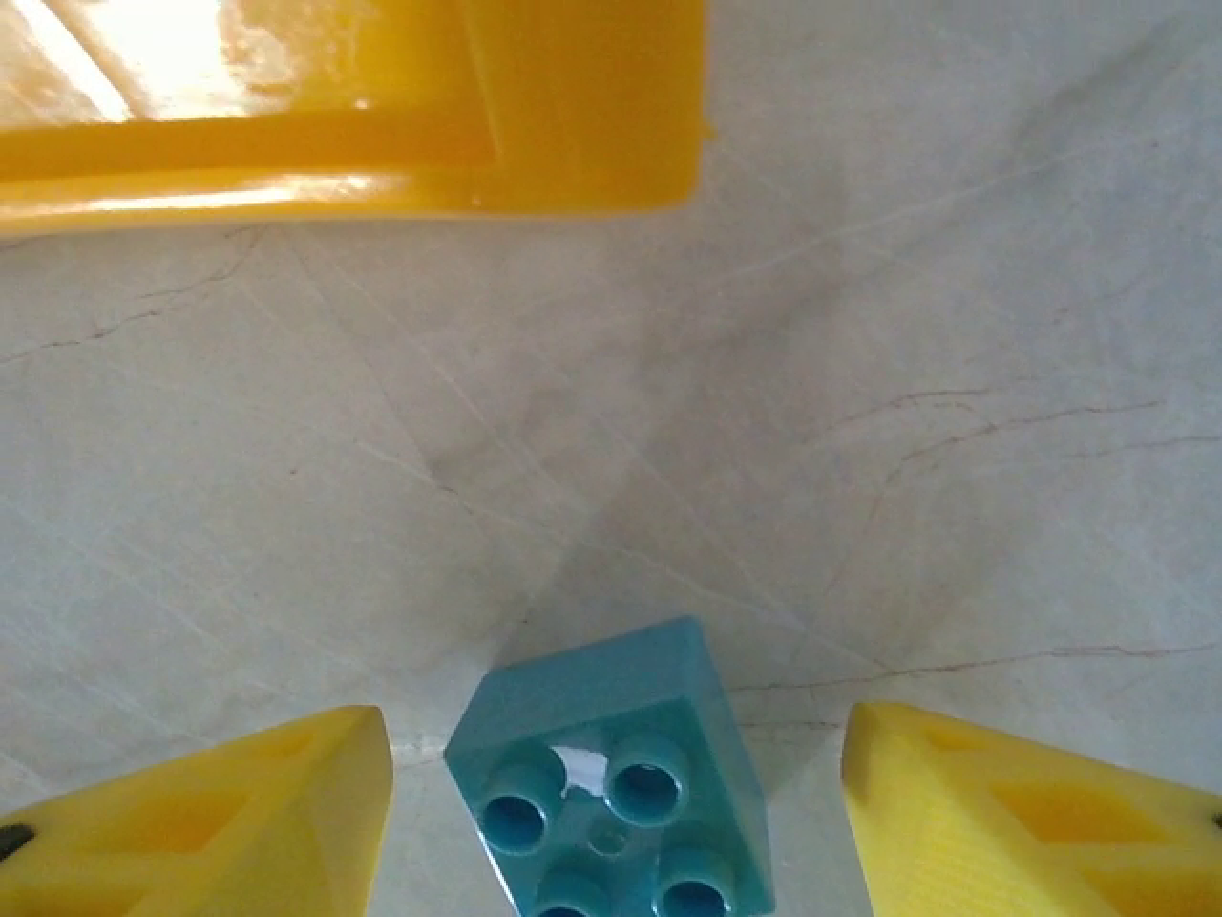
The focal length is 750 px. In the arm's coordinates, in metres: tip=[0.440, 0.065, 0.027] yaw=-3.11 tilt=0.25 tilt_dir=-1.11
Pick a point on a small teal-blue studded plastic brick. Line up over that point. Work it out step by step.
Small teal-blue studded plastic brick: pixel (608, 734)
Spot straight below the gripper: (614, 744)
Gap right in the image: about 0.000 m
Gap up in the image: about 0.006 m
Image right, in the arm's axes = (cos(yaw), sin(yaw)) = (cos(-3.11), sin(-3.11)) = (-1.000, -0.032)
Image up, in the arm's axes = (-sin(yaw), cos(yaw)) = (0.032, -1.000)
Move = gap right * image right + gap up * image up = 0.000 * (-1.000, -0.032) + 0.006 * (0.032, -1.000) = (0.000, -0.006) m
New position = tip + move = (0.440, 0.065) + (0.000, -0.006) = (0.440, 0.059) m
Distance to move = sqrt(0.000^2 + (-0.006)^2) = 0.006 m
Lined up before moving (within 0.02 m)? 0.006 < 0.02, so yes
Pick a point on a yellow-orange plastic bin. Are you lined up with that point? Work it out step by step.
Yellow-orange plastic bin: pixel (575, 134)
Spot straight below the gripper: (614, 744)
Gap right in the image: about 0.000 m
Gap up in the image: about 0.066 m
Image right, in the arm's axes = (cos(yaw), sin(yaw)) = (cos(-3.11), sin(-3.11)) = (-1.000, -0.032)
Image up, in the arm's axes = (-sin(yaw), cos(yaw)) = (0.032, -1.000)
Move = gap right * image right + gap up * image up = 0.000 * (-1.000, -0.032) + 0.066 * (0.032, -1.000) = (0.002, -0.066) m
New position = tip + move = (0.440, 0.065) + (0.002, -0.066) = (0.442, -0.001) m
Distance to move = sqrt(0.002^2 + (-0.066)^2) = 0.066 m
Lined up (within 0.02 m)? 0.066 >= 0.02, so no
